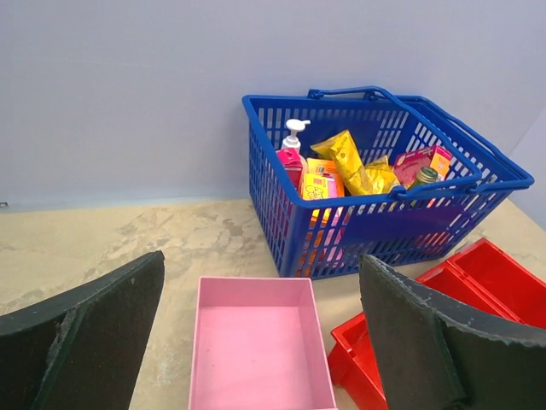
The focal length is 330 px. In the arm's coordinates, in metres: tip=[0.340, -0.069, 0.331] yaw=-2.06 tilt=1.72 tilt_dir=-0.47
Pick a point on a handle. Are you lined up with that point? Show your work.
Handle: pixel (465, 183)
Going straight down, the gripper lands: below the picture
Error right in the picture ≈ 0.269 m
Error up in the picture ≈ 0.248 m
Picture right, in the arm's axes = (cos(yaw), sin(yaw)) = (cos(-2.06), sin(-2.06)) = (-0.470, -0.883)
Picture up, in the arm's axes = (-sin(yaw), cos(yaw)) = (0.883, -0.470)
Move = error right × picture right + error up × picture up = 0.269 × (-0.470, -0.883) + 0.248 × (0.883, -0.470) = (0.093, -0.354) m
Target = tip + move = (0.340, -0.069) + (0.093, -0.354) = (0.433, -0.423) m
Length of the move = √(0.093² + (-0.354)²) = 0.366 m
Lined up (within 0.02 m)? 0.366 ≥ 0.02, so no
